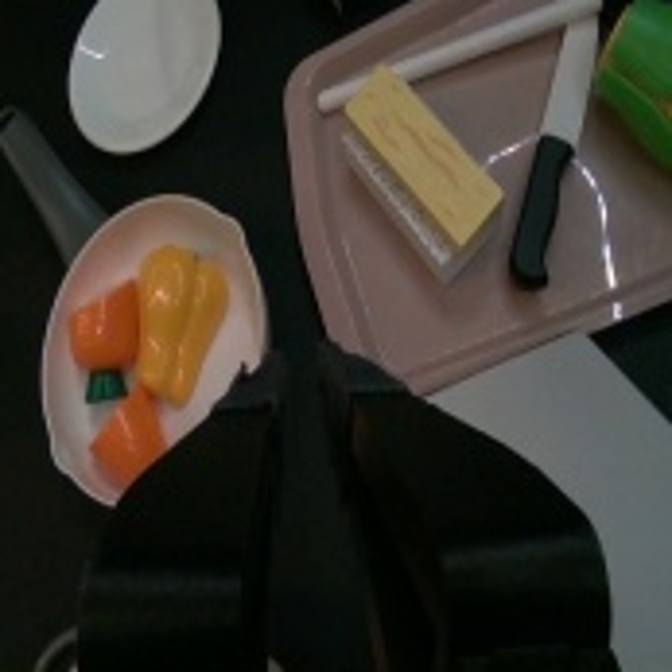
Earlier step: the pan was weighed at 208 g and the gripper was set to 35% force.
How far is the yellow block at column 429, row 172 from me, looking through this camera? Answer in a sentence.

The distance from the camera to the yellow block at column 429, row 172 is 28.4 centimeters.

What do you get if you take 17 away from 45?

Twenty-eight

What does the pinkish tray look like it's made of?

Shiny plastic

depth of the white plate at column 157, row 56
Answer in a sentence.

The estimated depth of the white plate at column 157, row 56 from the camera is 37.6 centimeters.

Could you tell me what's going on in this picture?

A dark gripper hovers over a pan of toy-like orange and yellow vegetables, next to a white oval dish and a pinkish tray holding a knife, a white stick and a yellow-topped brush-like block.

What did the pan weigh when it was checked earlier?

The pan weighed 208 g.

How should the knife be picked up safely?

Grip it by its black handle and keep clear of the blade.

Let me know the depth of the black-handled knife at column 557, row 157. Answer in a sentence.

From the viewpoint of this photo, the black-handled knife at column 557, row 157 is 28.9 centimeters away.

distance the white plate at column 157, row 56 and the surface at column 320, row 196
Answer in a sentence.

The vector from the white plate at column 157, row 56 to the surface at column 320, row 196 has a length of 14.2 centimeters.

